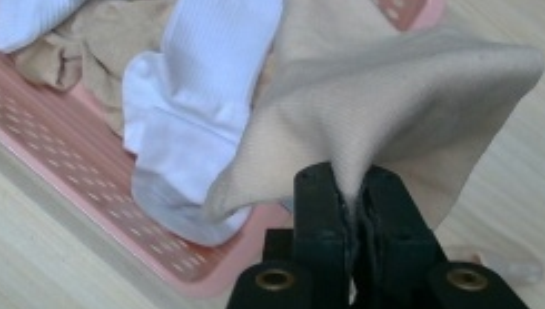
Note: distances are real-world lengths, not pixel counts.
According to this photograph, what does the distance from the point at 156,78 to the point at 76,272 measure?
14.1cm

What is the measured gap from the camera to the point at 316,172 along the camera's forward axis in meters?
0.114

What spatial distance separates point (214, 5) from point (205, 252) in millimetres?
166

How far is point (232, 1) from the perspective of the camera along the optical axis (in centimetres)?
33.8

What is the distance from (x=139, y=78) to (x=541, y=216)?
0.282 metres

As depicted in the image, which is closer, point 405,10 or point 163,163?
point 405,10

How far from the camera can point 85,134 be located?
345mm

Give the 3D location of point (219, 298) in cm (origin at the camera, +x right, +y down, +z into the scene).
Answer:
(-3.5, 9.6, 32.0)

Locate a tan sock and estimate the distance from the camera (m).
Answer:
(92, 45), 0.334 m

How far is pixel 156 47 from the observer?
33.0 cm

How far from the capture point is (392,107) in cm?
10.4

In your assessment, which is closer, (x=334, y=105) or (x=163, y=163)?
(x=334, y=105)

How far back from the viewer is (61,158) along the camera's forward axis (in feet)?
0.950

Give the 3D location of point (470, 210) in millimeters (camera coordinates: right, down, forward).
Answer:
(133, 37, 316)

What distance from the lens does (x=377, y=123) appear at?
105mm

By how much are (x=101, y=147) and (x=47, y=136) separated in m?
0.038

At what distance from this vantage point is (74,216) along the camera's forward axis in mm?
338
